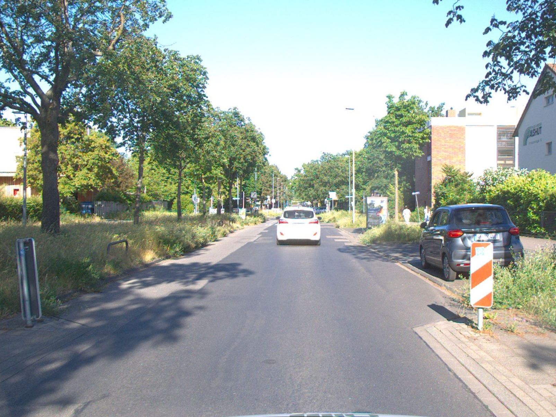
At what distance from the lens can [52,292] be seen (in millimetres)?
9011

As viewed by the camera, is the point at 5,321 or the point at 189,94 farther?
the point at 189,94

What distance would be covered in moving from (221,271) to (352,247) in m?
8.75

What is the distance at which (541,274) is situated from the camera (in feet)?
29.2

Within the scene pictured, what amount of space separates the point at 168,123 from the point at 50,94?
6.46 meters

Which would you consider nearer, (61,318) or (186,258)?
(61,318)

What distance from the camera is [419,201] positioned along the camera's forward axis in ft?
210

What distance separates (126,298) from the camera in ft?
32.7

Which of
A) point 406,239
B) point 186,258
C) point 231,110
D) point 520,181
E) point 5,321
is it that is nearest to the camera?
point 5,321

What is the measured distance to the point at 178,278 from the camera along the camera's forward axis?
41.1 ft

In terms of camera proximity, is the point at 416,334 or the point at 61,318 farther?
the point at 61,318

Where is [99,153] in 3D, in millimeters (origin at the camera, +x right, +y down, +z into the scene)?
(-12323, -3662, 39468)

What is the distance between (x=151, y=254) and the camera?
16172mm

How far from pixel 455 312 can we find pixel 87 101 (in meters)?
15.0

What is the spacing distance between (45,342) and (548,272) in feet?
22.9

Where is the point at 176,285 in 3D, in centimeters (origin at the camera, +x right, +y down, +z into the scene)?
(-204, 148, 1148)

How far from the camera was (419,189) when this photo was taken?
208 ft

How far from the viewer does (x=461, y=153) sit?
57.4m

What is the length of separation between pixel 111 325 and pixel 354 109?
34542 mm

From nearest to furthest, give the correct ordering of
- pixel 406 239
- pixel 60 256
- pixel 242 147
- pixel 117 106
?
pixel 60 256, pixel 117 106, pixel 406 239, pixel 242 147

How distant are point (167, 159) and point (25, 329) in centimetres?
2538

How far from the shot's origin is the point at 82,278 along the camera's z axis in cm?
1096

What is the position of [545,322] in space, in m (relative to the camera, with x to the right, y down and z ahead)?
(3.36, 1.37, 6.92)
